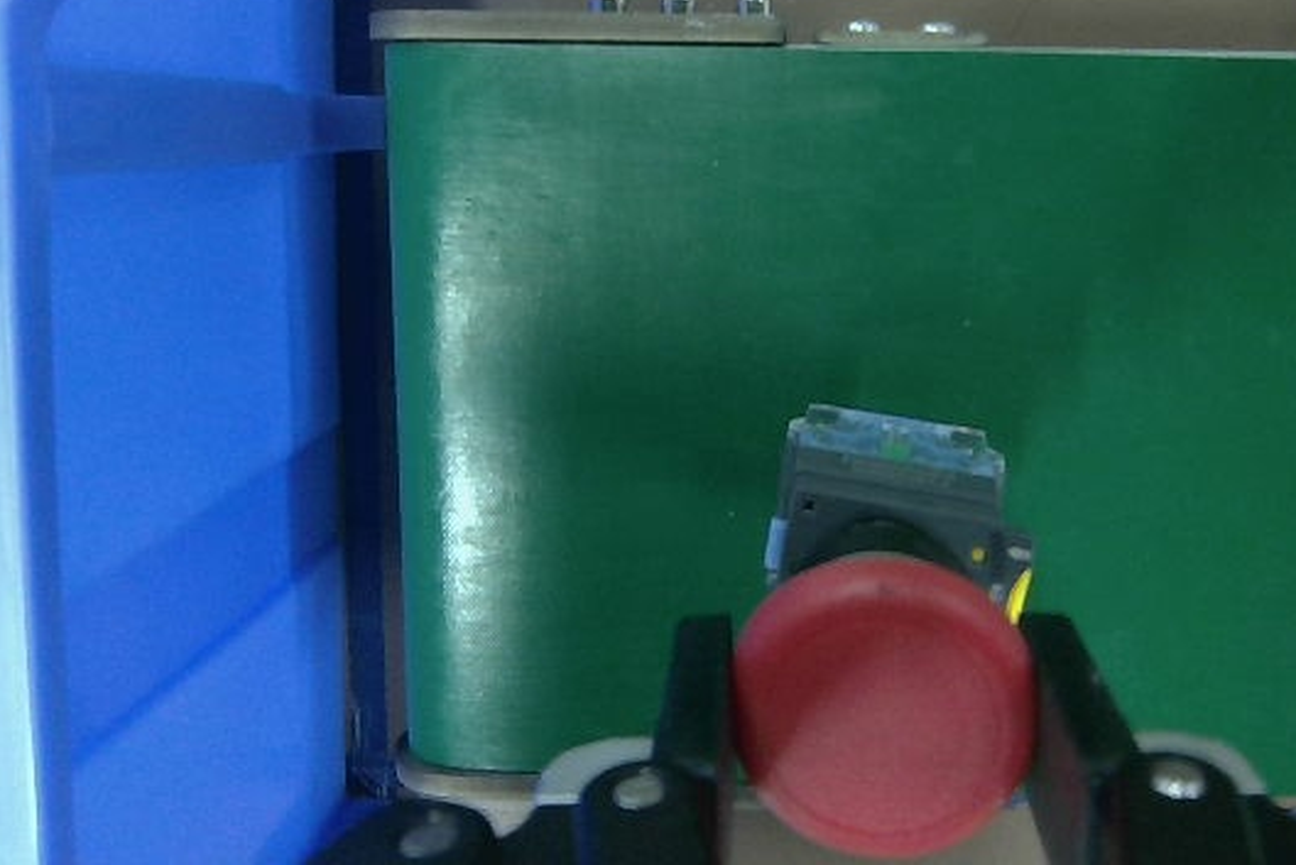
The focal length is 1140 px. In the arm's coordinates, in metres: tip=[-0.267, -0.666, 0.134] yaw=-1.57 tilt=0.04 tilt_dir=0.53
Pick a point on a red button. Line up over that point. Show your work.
Red button: at (883, 675)
Spot straight below the gripper: (871, 688)
Error right in the image ≈ 0.000 m
Error up in the image ≈ 0.011 m
Image right, in the arm's axes = (cos(yaw), sin(yaw)) = (cos(-1.57), sin(-1.57)) = (0.001, -1.000)
Image up, in the arm's axes = (-sin(yaw), cos(yaw)) = (1.000, 0.001)
Move = error right · image right + error up · image up = 0.000 · (0.001, -1.000) + 0.011 · (1.000, 0.001) = (0.011, 0.000) m
Target = tip + move = (-0.267, -0.666) + (0.011, 0.000) = (-0.256, -0.666) m
Length of the move = √(0.011² + 0.000²) = 0.011 m
Already lined up (within 0.02 m)? 0.011 < 0.02, so yes
